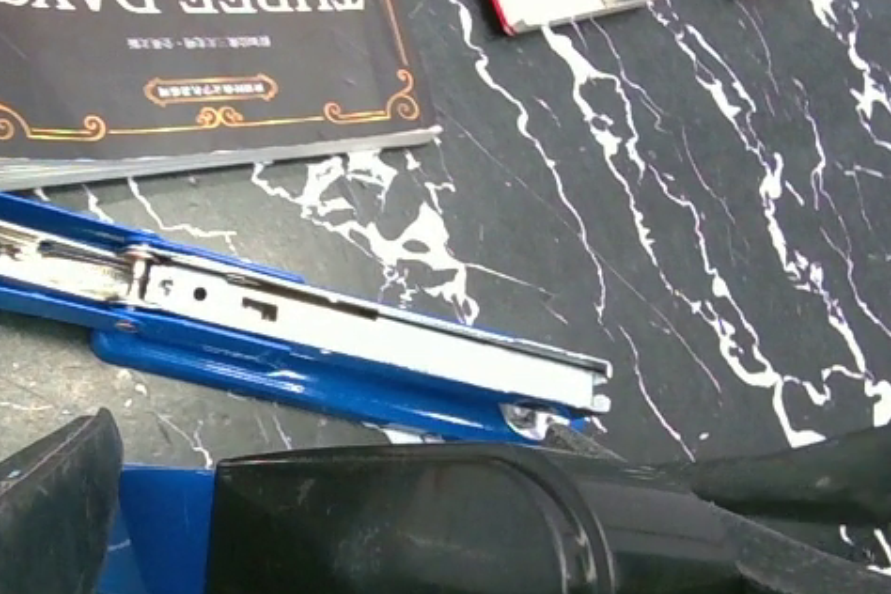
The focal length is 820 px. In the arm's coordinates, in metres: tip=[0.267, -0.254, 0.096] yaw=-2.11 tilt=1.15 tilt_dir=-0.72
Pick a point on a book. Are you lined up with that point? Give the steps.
Book: pixel (164, 25)
Going straight down, the gripper lands at: (213, 471)
Error right in the picture ~ -0.022 m
Error up in the picture ~ 0.123 m
Picture right, in the arm's axes = (cos(yaw), sin(yaw)) = (cos(-2.11), sin(-2.11)) = (-0.513, -0.858)
Picture up, in the arm's axes = (-sin(yaw), cos(yaw)) = (0.858, -0.513)
Move = error right * picture right + error up * picture up = -0.022 * (-0.513, -0.858) + 0.123 * (0.858, -0.513) = (0.117, -0.044) m
Target = tip + move = (0.267, -0.254) + (0.117, -0.044) = (0.384, -0.298) m
Distance to move = sqrt(0.117**2 + (-0.044)**2) = 0.125 m
Lined up (within 0.02 m)? 0.125 >= 0.02, so no
